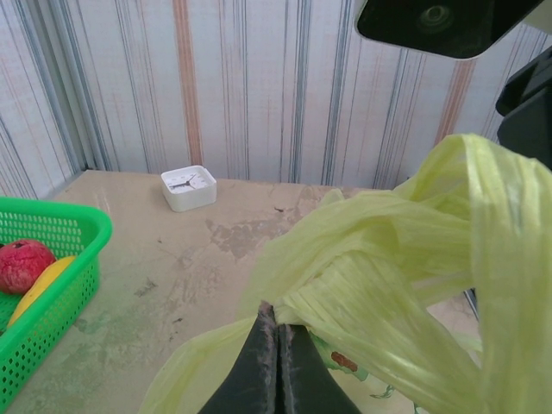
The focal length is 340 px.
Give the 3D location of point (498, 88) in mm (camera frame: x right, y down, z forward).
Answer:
(426, -219, 625)

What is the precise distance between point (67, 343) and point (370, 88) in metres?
0.63

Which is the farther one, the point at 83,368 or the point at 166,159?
the point at 166,159

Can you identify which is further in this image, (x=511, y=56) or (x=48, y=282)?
(x=511, y=56)

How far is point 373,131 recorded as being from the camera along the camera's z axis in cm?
69.1

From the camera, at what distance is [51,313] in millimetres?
342

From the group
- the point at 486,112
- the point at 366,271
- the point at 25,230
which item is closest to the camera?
the point at 366,271

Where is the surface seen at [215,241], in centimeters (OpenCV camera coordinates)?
(-9.2, 5.8, 54.0)

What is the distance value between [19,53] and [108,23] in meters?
0.16

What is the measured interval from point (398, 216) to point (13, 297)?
501 millimetres

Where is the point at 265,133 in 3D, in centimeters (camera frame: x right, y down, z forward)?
(-1.6, -15.2, 71.5)

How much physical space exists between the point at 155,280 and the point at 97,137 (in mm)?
449

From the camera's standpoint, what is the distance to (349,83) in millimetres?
646

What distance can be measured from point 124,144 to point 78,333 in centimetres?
47.7

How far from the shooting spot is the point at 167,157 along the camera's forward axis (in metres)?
0.77

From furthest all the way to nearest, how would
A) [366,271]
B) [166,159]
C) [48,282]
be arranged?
[166,159] → [48,282] → [366,271]

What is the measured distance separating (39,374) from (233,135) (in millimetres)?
523

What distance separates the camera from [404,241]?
103mm

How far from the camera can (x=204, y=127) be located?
2.364 feet

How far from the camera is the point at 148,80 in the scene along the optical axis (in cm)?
67.8

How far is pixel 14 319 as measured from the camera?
350 millimetres

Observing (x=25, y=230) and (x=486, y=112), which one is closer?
(x=25, y=230)

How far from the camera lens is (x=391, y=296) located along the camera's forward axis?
0.10 meters
